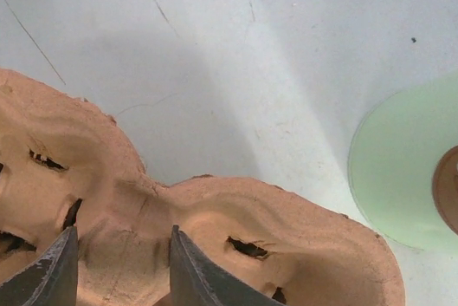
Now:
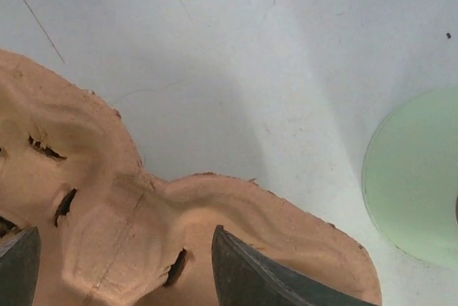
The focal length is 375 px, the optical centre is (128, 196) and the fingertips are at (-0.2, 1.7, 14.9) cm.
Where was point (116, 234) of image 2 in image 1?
[122, 243]
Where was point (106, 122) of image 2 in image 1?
[102, 129]
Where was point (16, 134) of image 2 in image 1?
[16, 149]
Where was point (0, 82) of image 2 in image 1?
out of view
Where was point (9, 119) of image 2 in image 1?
[7, 134]
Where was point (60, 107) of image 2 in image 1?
[53, 119]
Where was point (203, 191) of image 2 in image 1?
[208, 191]
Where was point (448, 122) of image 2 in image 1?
[418, 116]
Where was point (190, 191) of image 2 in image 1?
[195, 192]
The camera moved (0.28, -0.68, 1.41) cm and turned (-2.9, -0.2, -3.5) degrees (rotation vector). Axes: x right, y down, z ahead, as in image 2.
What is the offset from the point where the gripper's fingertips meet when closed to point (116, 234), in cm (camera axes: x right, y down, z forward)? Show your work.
Same point in image 1: (122, 243)
Lens distortion: too large to triangulate
Estimated depth: about 15.5 cm
Right of the camera = (x - centre x) * depth / focal length = (116 - 128) * 15.5 / 375 = -0.5 cm
Down from the camera = (y - centre y) * depth / focal length = (234 - 196) * 15.5 / 375 = 1.6 cm
From the fingertips = (right, down, depth) - fingertips = (-0.5, 1.6, 15.5) - (-0.2, 1.7, 14.9) = (-0.3, -0.1, 0.6) cm
Between the fingers? yes
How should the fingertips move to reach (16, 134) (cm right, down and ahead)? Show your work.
Same point in image 1: (16, 149)
Lens distortion: too large to triangulate
Estimated depth: about 18.8 cm
Right of the camera = (x - centre x) * depth / focal length = (16 - 128) * 18.8 / 375 = -5.6 cm
Down from the camera = (y - centre y) * depth / focal length = (134 - 196) * 18.8 / 375 = -3.1 cm
From the fingertips = (right, down, depth) - fingertips = (-5.6, -3.1, 18.8) - (-0.2, 1.7, 14.9) = (-5.4, -4.8, 3.9) cm
Between the fingers? no
